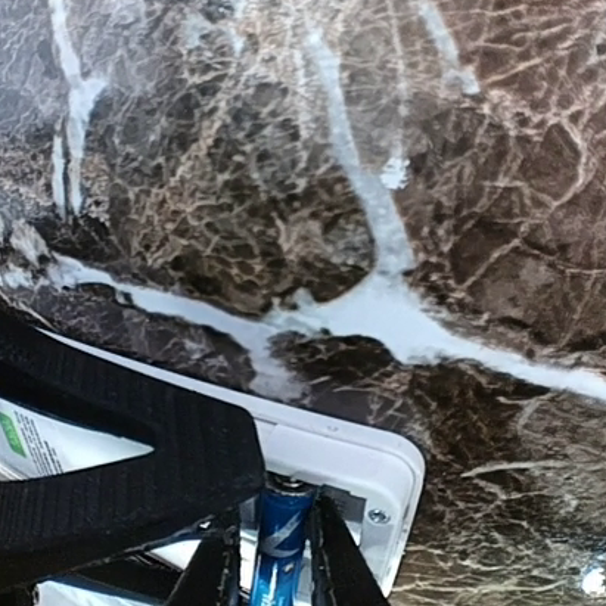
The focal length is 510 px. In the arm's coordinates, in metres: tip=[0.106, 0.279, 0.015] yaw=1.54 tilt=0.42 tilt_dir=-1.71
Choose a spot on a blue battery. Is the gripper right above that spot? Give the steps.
Blue battery: at (286, 500)
Where the gripper would land: (296, 484)
Offset right in the image ≈ 0.004 m
Offset up in the image ≈ 0.011 m, after correcting for the viewing angle (in raw pixels, the point is below the landing spot)
Image right, in the arm's axes = (cos(yaw), sin(yaw)) = (cos(1.54), sin(1.54)) = (0.031, 1.000)
Image up, in the arm's axes = (-sin(yaw), cos(yaw)) = (-1.000, 0.031)
Move = offset right × image right + offset up × image up = 0.004 × (0.031, 1.000) + 0.011 × (-1.000, 0.031) = (-0.011, 0.004) m
Goal = tip + move = (0.106, 0.279) + (-0.011, 0.004) = (0.095, 0.283) m
Length of the move = √((-0.011)² + 0.004²) = 0.012 m
Lined up (within 0.02 m)? 0.012 < 0.02, so yes
